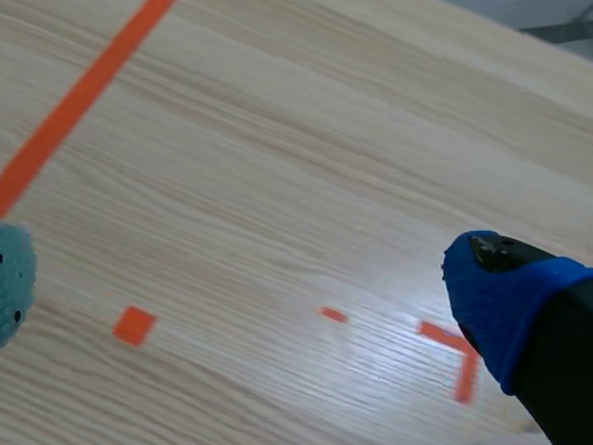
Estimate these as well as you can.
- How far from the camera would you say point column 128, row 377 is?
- 274 millimetres, roughly.
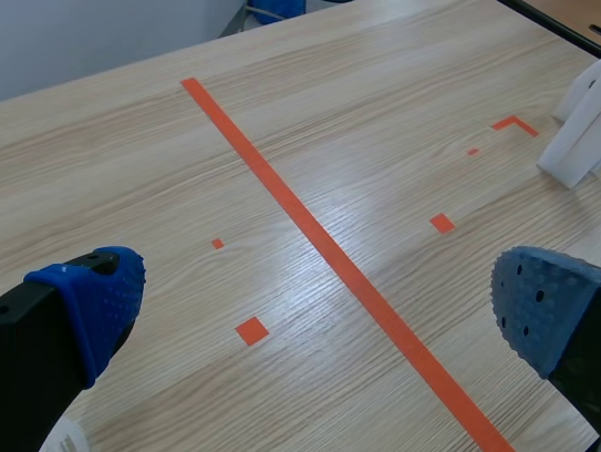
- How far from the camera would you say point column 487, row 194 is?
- 460 millimetres, roughly.
